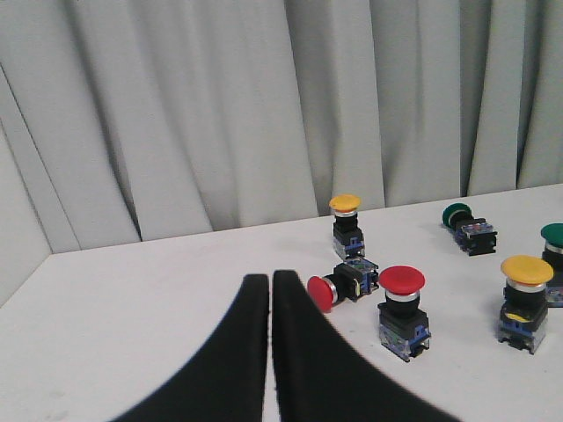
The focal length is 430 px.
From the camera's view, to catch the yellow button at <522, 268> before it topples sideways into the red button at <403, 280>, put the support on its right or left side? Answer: left
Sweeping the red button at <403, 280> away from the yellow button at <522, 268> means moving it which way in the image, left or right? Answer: left
